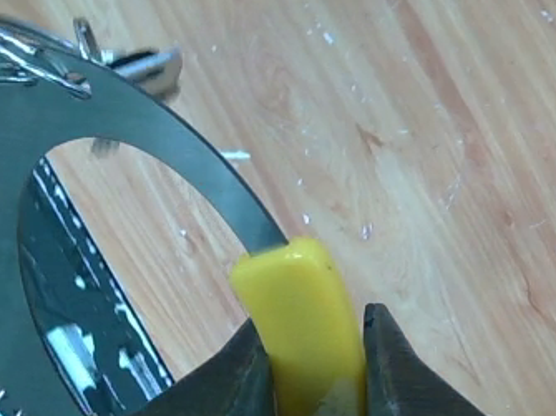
Question: is the camera less than 90 cm away from the spot at pixel (550,227)
Answer: Yes.

Question: distance the spot at pixel (550,227) and the spot at pixel (35,63)
Answer: 40.9 cm

Question: Looking at this photo, what's the depth of the spot at pixel (193,411)?
Answer: Maybe 8.5 cm.

Question: Distance of the spot at pixel (65,411) from the lens?
Answer: That's 14.9 cm.

Question: Say the depth of the spot at pixel (110,194).
Answer: Maybe 46.7 cm.

Question: How far does the camera sit from the spot at pixel (492,212)?
Answer: Depth: 43.9 cm.

Question: Estimate the distance that separates the spot at pixel (110,194) and the spot at pixel (77,17).
Answer: Approximately 12.4 cm.

Question: Does the spot at pixel (77,17) lie farther from the camera than the spot at pixel (35,63)?
Answer: Yes.

